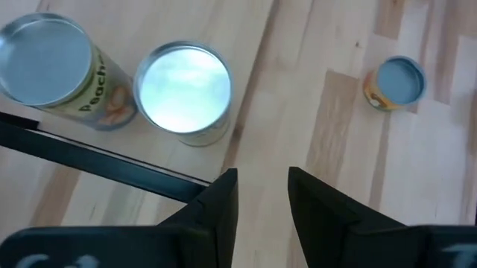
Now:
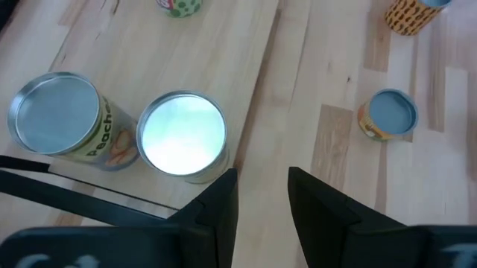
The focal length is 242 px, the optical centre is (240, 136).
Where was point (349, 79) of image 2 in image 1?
[357, 44]
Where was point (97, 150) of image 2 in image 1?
[90, 104]
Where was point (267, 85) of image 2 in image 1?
[271, 47]
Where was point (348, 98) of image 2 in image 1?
[355, 65]
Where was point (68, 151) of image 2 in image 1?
[58, 103]
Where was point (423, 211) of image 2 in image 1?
[420, 182]
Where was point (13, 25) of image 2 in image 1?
out of view
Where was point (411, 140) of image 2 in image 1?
[415, 111]
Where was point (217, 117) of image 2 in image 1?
[222, 73]
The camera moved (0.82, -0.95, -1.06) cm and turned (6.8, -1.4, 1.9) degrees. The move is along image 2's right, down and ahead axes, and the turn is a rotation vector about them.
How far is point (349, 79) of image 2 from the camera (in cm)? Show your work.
Match in image 1: (357, 44)
Lens distortion: small
Corrected for the turn = (357, 44) rotated by (-6.8, 1.4, -1.9) degrees = (357, 71)
Disparity in x = 357 - 349 = 8 px, too small to triangulate
Depth ≈ 35.8 cm
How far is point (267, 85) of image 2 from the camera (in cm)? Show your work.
Match in image 1: (271, 47)
Lens distortion: small
Corrected for the turn = (271, 47) rotated by (-6.8, 1.4, -1.9) degrees = (273, 77)
Disparity in y = 77 - 85 = -8 px, too small to triangulate
Depth ≈ 35.1 cm
